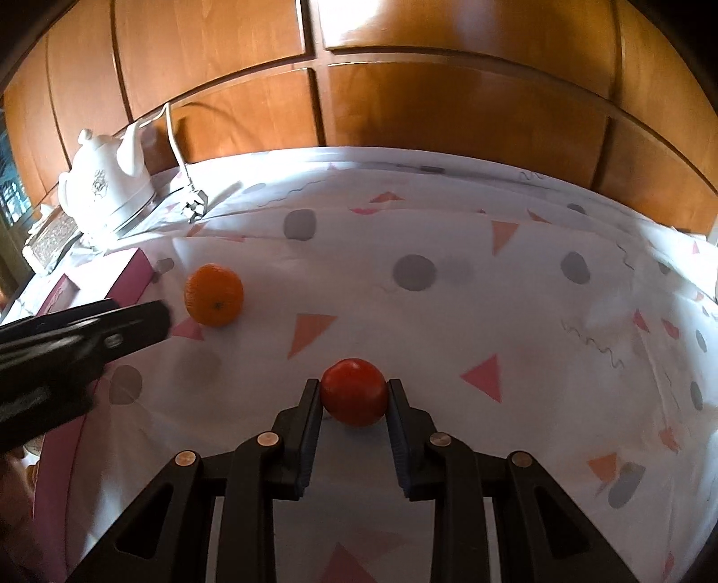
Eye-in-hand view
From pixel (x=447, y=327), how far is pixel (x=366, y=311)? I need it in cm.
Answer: around 5 centimetres
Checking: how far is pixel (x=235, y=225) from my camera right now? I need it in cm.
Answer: around 23 centimetres
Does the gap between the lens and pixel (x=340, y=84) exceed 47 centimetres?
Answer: no
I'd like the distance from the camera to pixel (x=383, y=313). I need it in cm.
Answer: around 17 centimetres
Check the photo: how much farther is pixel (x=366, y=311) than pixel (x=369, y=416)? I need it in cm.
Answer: around 6 centimetres
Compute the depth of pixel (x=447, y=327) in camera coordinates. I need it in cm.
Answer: around 16 centimetres
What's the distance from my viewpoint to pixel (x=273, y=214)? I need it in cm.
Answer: around 23 centimetres
